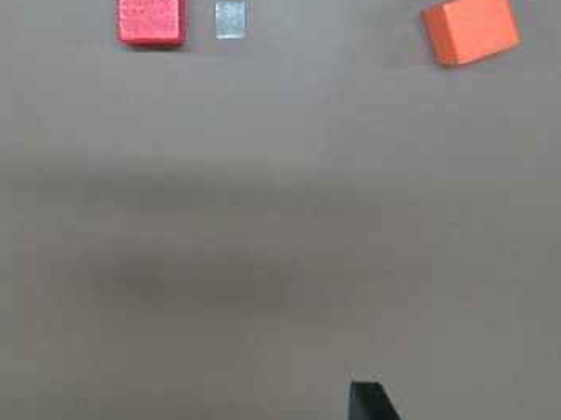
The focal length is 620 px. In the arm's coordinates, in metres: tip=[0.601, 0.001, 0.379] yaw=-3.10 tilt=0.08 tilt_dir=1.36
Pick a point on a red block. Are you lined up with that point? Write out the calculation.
Red block: pixel (151, 2)
Spot straight below the gripper: (205, 158)
Error right in the image ~ -0.040 m
Error up in the image ~ 0.132 m
Image right, in the arm's axes = (cos(yaw), sin(yaw)) = (cos(-3.10), sin(-3.10)) = (-0.999, -0.042)
Image up, in the arm's axes = (-sin(yaw), cos(yaw)) = (0.042, -0.999)
Move = error right * image right + error up * image up = -0.040 * (-0.999, -0.042) + 0.132 * (0.042, -0.999) = (0.046, -0.130) m
Target = tip + move = (0.601, 0.001) + (0.046, -0.130) = (0.647, -0.129) m
Length of the move = sqrt(0.046**2 + (-0.130)**2) = 0.138 m
Lined up (within 0.02 m)? 0.138 >= 0.02, so no
